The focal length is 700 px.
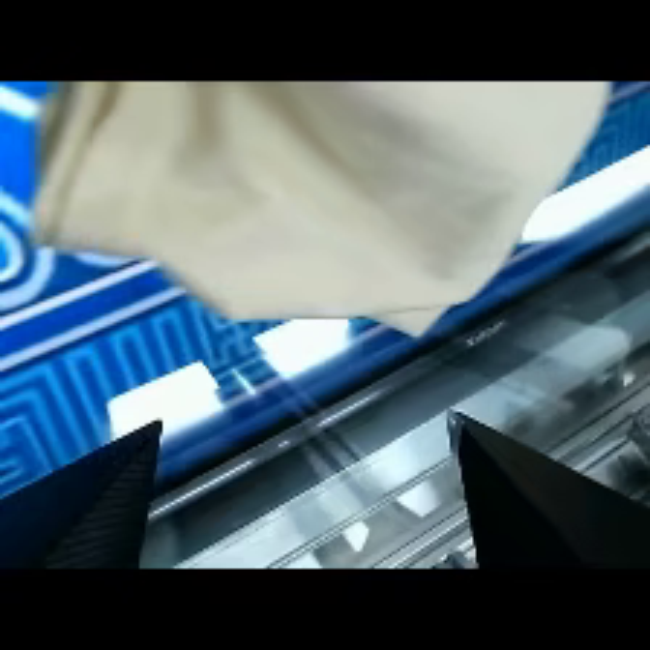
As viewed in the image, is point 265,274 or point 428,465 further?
point 428,465

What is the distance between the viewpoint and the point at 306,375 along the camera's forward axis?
325 millimetres

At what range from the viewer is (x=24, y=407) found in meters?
0.255

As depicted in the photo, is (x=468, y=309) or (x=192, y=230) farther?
(x=468, y=309)

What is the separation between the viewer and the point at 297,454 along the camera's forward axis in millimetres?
342

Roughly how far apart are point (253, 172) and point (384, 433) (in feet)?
0.545

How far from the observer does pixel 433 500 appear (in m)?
0.415

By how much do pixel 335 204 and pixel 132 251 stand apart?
0.085 m

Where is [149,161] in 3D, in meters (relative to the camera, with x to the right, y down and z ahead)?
(-0.051, -0.058, 0.230)

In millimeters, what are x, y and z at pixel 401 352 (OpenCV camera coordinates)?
(50, 8, 355)

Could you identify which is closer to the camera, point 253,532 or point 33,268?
point 33,268

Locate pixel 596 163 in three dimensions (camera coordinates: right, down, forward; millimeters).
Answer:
(152, -90, 362)

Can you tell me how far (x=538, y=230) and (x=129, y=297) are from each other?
22.2cm

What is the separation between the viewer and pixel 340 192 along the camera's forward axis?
27.8 centimetres

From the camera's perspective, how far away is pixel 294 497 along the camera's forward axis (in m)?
0.339

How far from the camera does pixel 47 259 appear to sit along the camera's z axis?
9.05 inches

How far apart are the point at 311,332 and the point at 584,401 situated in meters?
0.234

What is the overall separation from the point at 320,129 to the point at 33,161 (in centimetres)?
10.3

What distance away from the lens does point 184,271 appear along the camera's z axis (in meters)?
0.259

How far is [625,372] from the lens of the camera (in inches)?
18.33

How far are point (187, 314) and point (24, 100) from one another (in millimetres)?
98
